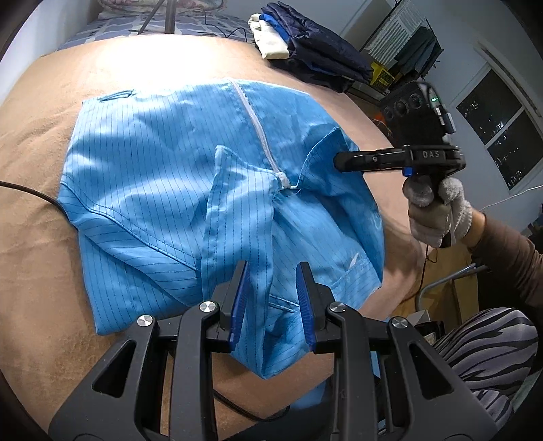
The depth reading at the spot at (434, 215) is 15.0 centimetres.
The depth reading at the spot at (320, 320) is 7.1 centimetres.
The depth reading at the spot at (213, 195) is 13.8 centimetres.
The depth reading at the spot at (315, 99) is 43.3 centimetres.
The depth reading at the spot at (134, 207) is 12.0 centimetres.
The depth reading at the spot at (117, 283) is 10.0 centimetres.
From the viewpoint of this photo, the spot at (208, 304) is 7.8 centimetres away.
